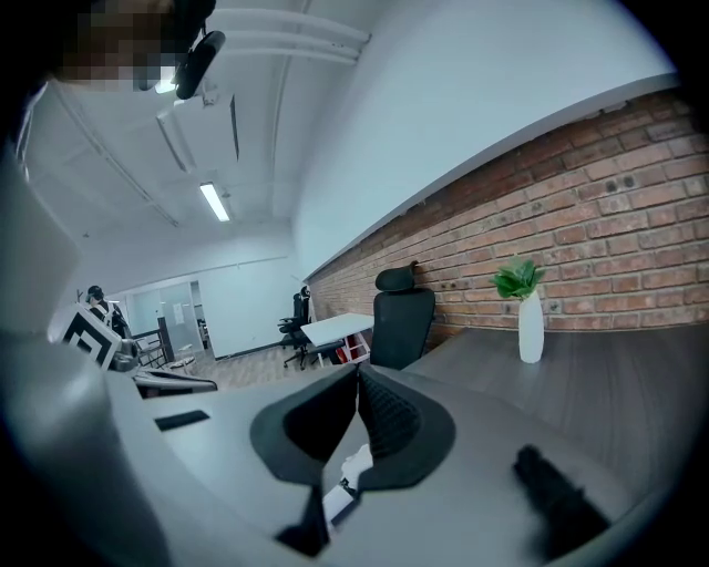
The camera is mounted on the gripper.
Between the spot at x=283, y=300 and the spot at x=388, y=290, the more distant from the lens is the spot at x=283, y=300.
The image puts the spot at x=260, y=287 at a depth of 357 centimetres.
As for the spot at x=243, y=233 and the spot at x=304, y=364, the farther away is the spot at x=243, y=233.
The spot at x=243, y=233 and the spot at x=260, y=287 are 138 centimetres apart.
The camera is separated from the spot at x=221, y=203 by 216 centimetres.
